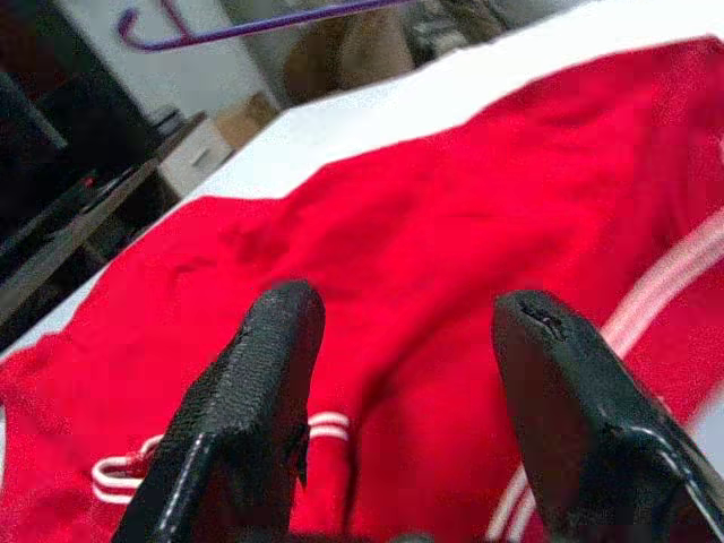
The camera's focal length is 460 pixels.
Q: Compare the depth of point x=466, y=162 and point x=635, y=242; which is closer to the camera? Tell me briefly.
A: Point x=635, y=242, I think.
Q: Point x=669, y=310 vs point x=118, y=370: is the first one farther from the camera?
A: no
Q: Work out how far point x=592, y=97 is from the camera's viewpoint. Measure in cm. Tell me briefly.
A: Approximately 23 cm.
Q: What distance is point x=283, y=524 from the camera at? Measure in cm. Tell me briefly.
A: It's about 7 cm away.
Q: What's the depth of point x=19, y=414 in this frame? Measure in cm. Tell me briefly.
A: Point x=19, y=414 sits about 35 cm away.
